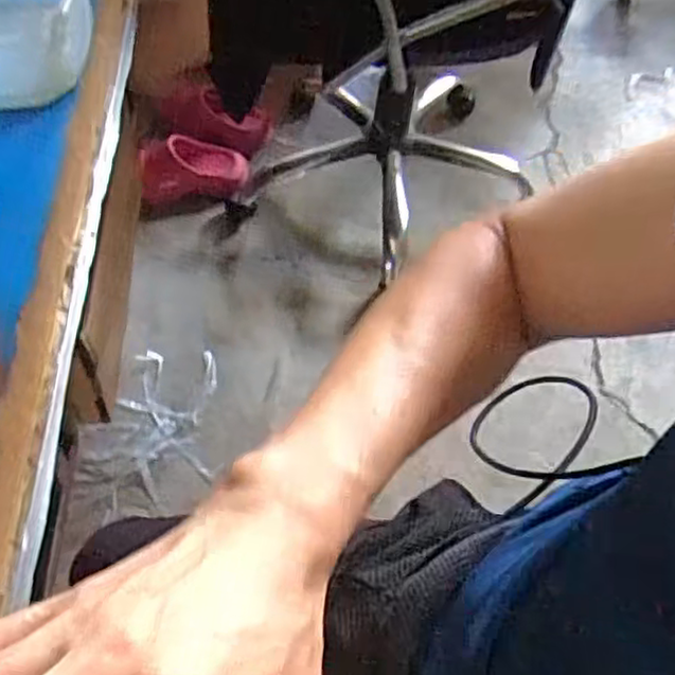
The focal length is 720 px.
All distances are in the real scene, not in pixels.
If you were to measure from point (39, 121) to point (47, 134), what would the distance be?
2.1 cm

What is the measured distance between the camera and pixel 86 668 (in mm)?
204

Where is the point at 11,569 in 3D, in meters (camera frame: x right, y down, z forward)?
(-0.193, 0.138, 0.395)

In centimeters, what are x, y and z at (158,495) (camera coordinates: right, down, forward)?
(-30.1, 26.6, 116.0)

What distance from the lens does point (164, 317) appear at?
4.430ft

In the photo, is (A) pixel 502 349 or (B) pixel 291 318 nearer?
(A) pixel 502 349

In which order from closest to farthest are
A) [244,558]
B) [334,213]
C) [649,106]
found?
[244,558] → [334,213] → [649,106]

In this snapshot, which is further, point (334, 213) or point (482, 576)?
point (334, 213)

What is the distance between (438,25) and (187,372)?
2.248ft

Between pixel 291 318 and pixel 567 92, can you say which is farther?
pixel 567 92

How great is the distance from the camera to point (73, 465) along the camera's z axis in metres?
1.17

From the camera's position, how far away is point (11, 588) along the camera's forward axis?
1.282 ft

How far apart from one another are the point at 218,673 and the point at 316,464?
0.10 m

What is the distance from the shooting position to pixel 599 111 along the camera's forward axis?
5.617ft

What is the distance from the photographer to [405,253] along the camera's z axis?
143.5 cm

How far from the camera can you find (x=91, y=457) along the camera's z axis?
3.870ft

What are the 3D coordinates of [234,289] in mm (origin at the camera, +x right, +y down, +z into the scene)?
(-207, -90, 1413)

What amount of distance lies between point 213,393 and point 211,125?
26.95 inches

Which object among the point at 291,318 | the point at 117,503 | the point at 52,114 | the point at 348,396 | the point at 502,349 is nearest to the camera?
the point at 348,396

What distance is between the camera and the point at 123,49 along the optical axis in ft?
2.32

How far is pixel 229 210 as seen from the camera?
4.927ft

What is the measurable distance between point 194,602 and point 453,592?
0.27 meters

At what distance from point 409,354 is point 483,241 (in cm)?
9.2
